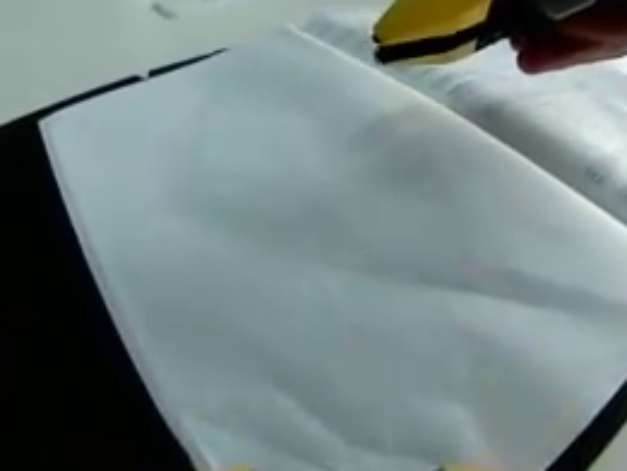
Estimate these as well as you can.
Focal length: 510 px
Give an estimate of the distance between the spot at pixel (440, 191) and the spot at pixel (479, 75). Answer in metres.
=> Roughly 0.12 meters
Give an estimate of the distance between the spot at pixel (589, 376) and the spot at pixel (517, 87). Answer in metres.
=> Roughly 0.20 meters
Give an estimate of the distance between the spot at pixel (580, 368) and the spot at pixel (210, 30). Answer in metres.
=> Roughly 0.35 meters
